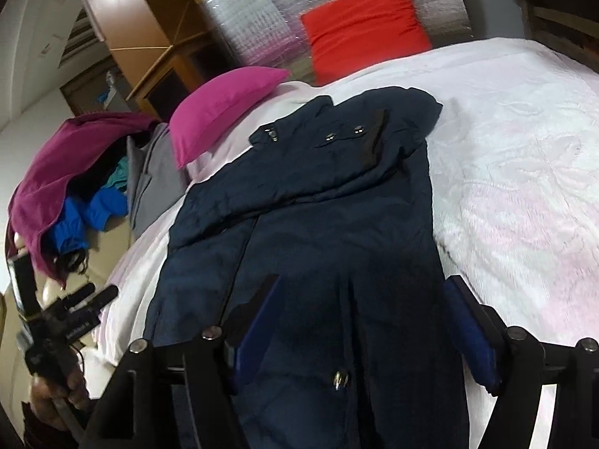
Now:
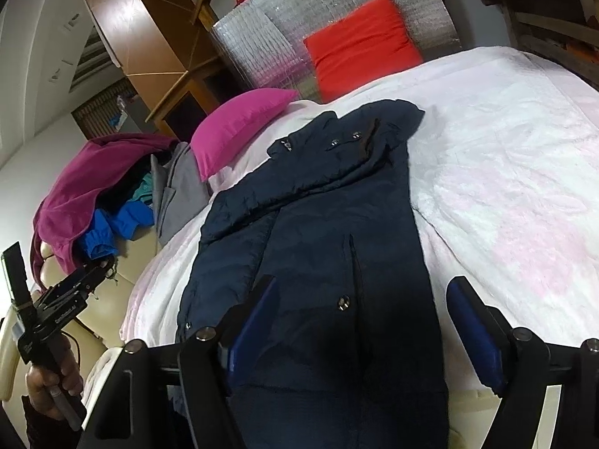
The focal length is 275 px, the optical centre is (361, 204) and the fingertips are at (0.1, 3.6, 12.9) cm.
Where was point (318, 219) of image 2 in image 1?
[306, 242]
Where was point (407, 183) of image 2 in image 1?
[430, 207]
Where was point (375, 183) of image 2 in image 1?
[384, 200]
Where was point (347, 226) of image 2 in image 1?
[345, 261]
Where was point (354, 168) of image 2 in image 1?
[355, 176]
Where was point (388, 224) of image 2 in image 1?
[403, 267]
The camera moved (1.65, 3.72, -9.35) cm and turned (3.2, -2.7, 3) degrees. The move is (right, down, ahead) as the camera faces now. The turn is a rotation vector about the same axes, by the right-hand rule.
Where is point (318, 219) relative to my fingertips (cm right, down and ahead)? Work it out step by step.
In image 1: (306, 242)
Lens distortion: small
Without the rotation = (306, 242) rotated by (-3.2, 2.7, -3) degrees = (321, 260)
Disparity in y = 260 - 219 = 41 px
Pixels from centre = 260 - 204 = 56 px
Depth = (focal length × move down - pixels from centre × move ahead) / disparity = (275 × 3.72 - 56 × (-9.35)) / 41 = (1023 - (-523.6)) / 41 = 1546.6 / 41 = 37.7 cm
Right of the camera = (x - centre x) × depth / focal length = (318 - 361) × 37.7 / 275 = -5.9 cm
Down from the camera = (y - centre y) × depth / focal length = (219 - 204) × 37.7 / 275 = 2.1 cm
Offset = (right, down, depth) - fingertips = (-5.9, 2.1, 37.7) - (0.1, 3.6, 12.9) = (-6.0, -1.5, 24.8) cm
Would closing now pinch that exact spot? no
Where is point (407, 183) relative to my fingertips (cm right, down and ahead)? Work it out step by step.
In image 1: (430, 207)
Lens distortion: small
Without the rotation = (430, 207) rotated by (-3.2, 2.7, -3) degrees = (445, 219)
Disparity in x = 445 - 407 = 38 px
Pixels from centre = 445 - 361 = 84 px
Depth = (focal length × move right - pixels from centre × move ahead) / disparity = (275 × 1.65 - 84 × (-9.35)) / 38 = (453.75 - (-785.4)) / 38 = 1239.15 / 38 = 32.6 cm
Right of the camera = (x - centre x) × depth / focal length = (407 - 361) × 32.6 / 275 = 5.5 cm
Down from the camera = (y - centre y) × depth / focal length = (183 - 204) × 32.6 / 275 = -2.5 cm
Offset = (right, down, depth) - fingertips = (5.5, -2.5, 32.6) - (0.1, 3.6, 12.9) = (5.4, -6.1, 19.7) cm
Would closing now pinch that exact spot? no
